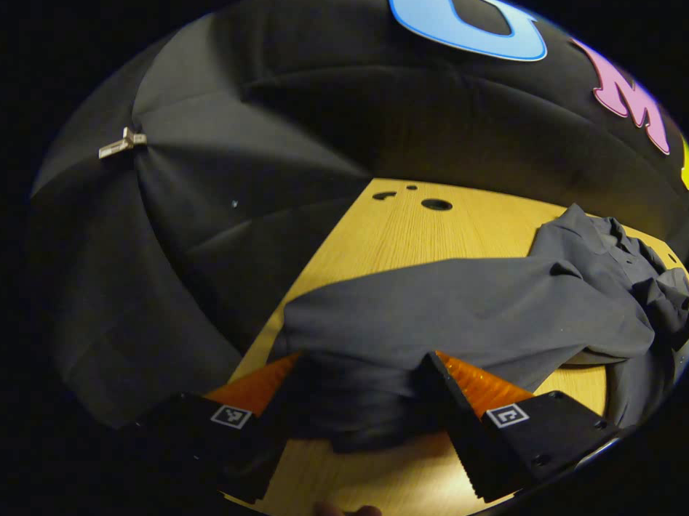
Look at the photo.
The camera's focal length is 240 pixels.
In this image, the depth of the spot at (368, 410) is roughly 11cm.
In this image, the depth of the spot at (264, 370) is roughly 11cm.
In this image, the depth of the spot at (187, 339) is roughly 37cm.
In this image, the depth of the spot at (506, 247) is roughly 25cm.
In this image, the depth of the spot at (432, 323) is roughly 16cm.
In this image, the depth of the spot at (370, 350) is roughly 14cm.
